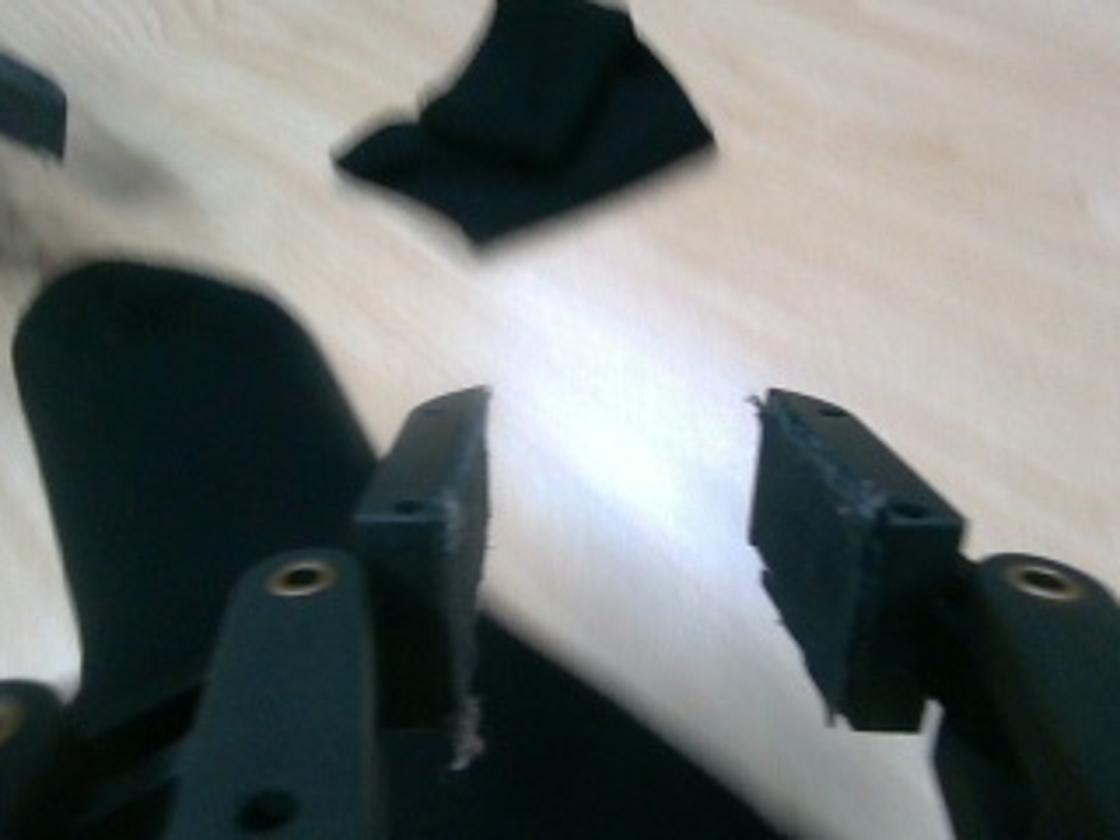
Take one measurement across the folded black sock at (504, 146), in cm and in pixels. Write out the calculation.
True size ~ 9.5 cm
Opposite edges: (423, 206), (646, 42)
Size in pixels = sqrt((646 - 423)**2 + (206 - 42)**2) = 277 px
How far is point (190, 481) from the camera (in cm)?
19.6
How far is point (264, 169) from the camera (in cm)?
27.3
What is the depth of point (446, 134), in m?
0.24
